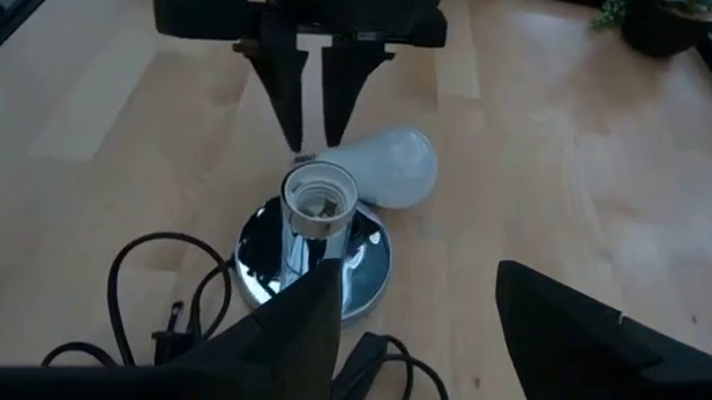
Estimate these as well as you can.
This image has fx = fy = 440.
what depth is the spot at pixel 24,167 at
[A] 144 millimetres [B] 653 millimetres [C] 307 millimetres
[C] 307 millimetres
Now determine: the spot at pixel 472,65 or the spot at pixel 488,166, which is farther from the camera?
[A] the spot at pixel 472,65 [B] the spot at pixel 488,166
[A] the spot at pixel 472,65
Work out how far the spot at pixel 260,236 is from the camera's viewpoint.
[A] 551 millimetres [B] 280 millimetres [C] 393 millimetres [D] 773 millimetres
[B] 280 millimetres
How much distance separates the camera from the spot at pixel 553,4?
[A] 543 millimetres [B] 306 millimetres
[A] 543 millimetres
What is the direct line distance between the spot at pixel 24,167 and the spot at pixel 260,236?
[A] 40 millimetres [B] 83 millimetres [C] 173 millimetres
[C] 173 millimetres
